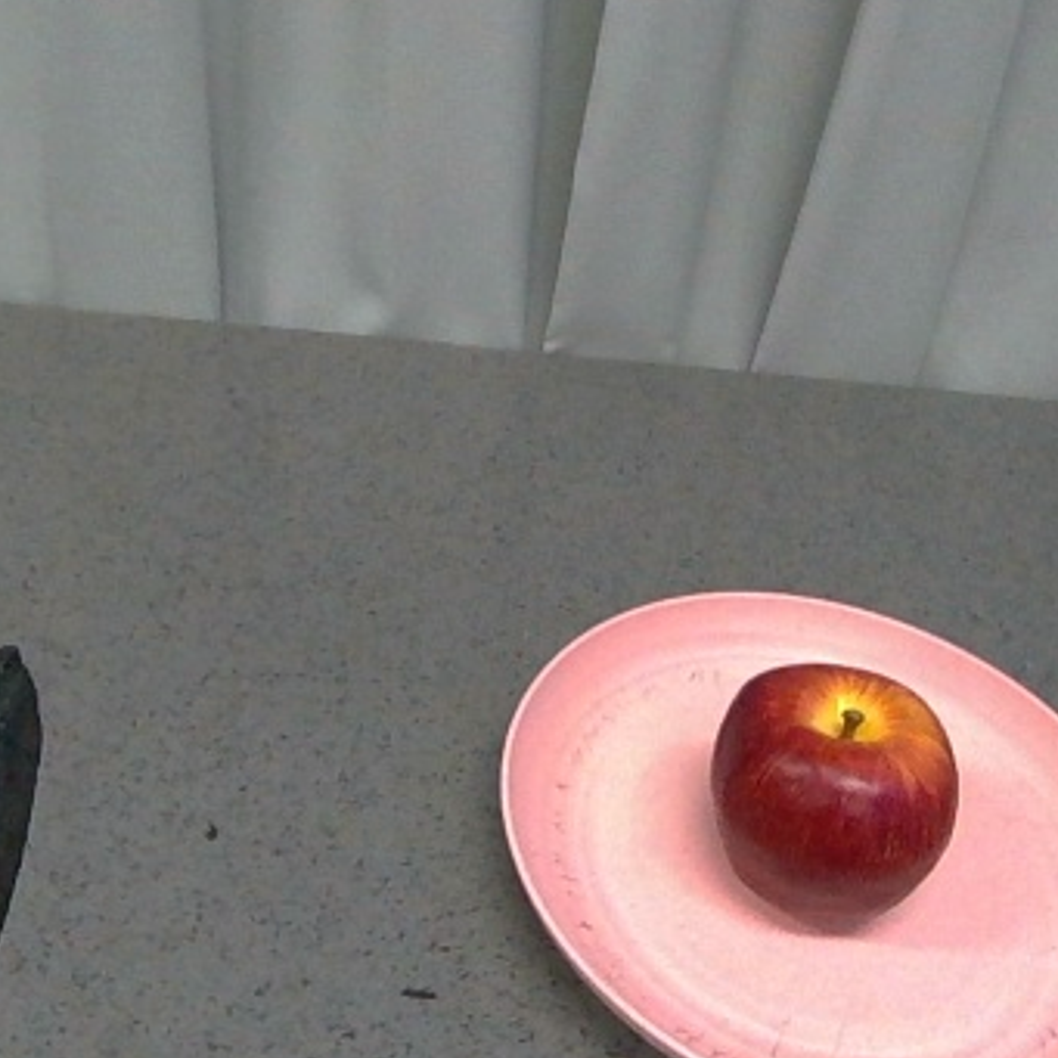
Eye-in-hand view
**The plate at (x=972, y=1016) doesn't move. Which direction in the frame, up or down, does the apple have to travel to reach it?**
Down

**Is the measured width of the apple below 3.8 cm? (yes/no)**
No

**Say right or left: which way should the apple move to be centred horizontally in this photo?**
Left

